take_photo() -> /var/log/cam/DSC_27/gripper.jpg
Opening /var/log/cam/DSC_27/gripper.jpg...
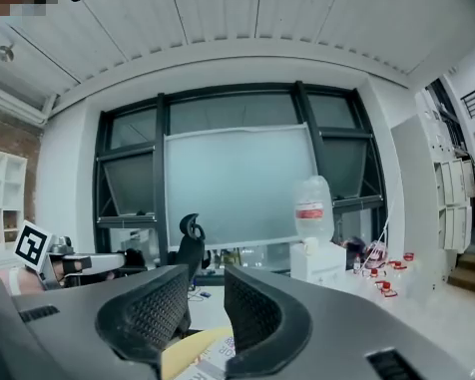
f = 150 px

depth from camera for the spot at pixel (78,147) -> 1.1 meters
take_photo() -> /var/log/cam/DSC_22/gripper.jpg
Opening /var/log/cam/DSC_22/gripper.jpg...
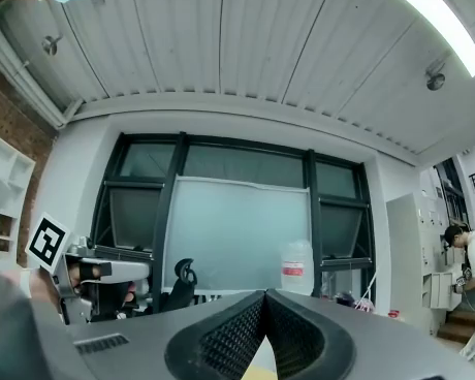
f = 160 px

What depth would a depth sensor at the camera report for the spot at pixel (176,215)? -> 1.7 meters
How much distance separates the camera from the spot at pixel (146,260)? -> 1.5 meters
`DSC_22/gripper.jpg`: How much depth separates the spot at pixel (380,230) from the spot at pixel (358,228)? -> 0.3 meters
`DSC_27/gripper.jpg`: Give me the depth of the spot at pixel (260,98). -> 1.8 meters
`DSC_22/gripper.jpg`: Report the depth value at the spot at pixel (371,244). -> 1.5 meters
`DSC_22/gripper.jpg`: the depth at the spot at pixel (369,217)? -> 1.7 meters
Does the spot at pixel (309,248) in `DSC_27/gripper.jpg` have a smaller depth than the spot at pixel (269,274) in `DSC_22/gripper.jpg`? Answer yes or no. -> yes
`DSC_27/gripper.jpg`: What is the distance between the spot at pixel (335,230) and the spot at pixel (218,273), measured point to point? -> 1.6 meters
